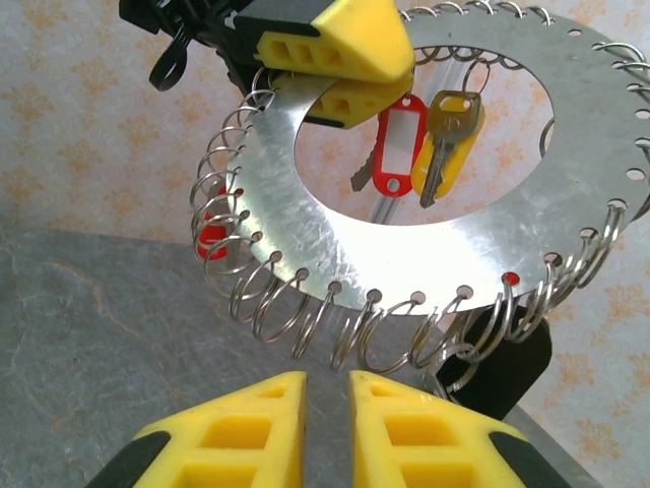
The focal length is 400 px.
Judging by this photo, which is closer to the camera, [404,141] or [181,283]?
[404,141]

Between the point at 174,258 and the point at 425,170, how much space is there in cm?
54.2

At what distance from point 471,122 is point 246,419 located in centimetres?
14.3

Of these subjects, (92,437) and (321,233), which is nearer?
(321,233)

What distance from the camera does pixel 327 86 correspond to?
16.3 cm

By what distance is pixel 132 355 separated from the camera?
426 millimetres

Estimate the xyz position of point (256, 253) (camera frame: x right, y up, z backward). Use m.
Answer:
(-0.023, -0.004, -0.125)

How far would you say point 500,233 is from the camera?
106 mm

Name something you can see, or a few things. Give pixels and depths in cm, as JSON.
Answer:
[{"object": "plate", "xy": [335, 234], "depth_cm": 12.1}, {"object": "keys", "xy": [447, 132], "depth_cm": 17.0}, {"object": "glossy red plastic tag", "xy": [396, 142], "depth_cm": 18.4}]

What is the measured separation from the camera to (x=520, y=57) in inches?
5.44

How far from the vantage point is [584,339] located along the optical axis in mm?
585

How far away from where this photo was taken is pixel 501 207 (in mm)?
109

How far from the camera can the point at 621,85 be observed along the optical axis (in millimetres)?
119

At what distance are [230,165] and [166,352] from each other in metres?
0.37

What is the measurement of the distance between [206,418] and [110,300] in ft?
1.62

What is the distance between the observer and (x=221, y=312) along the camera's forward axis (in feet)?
1.82

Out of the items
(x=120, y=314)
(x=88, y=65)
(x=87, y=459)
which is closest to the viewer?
(x=87, y=459)

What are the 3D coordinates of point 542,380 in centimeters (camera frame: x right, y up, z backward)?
(33.8, -22.1, -62.2)
